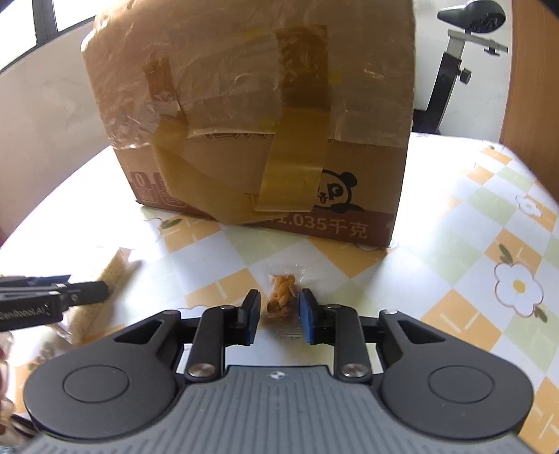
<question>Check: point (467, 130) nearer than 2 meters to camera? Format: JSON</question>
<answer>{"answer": true}</answer>
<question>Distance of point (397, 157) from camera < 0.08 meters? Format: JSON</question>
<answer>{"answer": false}</answer>
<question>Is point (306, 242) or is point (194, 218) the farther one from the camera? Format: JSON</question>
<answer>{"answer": "point (194, 218)"}</answer>
